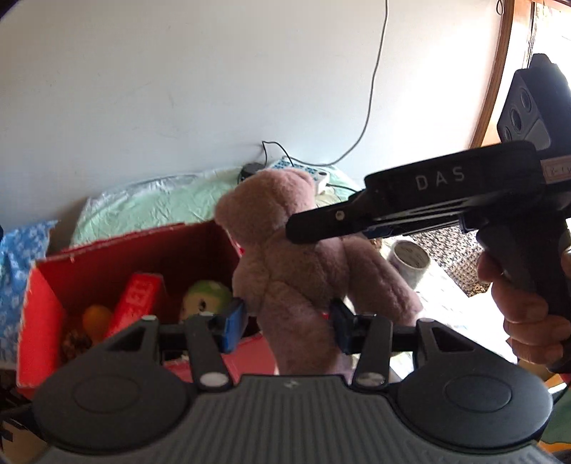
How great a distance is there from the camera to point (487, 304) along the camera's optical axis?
1.457ft

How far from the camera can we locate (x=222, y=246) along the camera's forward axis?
35.4 cm

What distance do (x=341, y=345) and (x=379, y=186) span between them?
0.068 meters

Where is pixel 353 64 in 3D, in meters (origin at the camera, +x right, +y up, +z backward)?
(0.176, 0.515, -0.657)

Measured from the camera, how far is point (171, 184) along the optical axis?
626 millimetres

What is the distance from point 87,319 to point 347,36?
869 mm

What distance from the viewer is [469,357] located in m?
0.061

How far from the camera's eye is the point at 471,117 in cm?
102.1

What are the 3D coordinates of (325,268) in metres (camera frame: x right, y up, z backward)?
(0.016, -0.015, -0.131)

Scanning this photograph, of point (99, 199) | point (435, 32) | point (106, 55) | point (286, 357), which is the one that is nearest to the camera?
point (286, 357)

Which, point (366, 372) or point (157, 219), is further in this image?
point (157, 219)

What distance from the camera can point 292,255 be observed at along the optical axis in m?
0.131

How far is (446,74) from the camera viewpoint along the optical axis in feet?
2.619

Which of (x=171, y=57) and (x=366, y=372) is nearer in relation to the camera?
(x=366, y=372)

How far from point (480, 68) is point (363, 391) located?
1.451 metres

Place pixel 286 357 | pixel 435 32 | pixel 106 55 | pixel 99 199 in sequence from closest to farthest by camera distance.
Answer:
pixel 286 357 → pixel 106 55 → pixel 99 199 → pixel 435 32

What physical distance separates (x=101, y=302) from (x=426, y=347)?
415 millimetres

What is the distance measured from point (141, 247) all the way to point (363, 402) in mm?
334

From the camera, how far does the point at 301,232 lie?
0.427ft

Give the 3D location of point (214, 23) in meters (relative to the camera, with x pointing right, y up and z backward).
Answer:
(-0.185, 0.500, -0.447)

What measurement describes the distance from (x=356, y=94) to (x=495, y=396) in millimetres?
854

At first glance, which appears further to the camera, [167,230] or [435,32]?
[435,32]

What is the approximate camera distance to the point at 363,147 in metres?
0.874
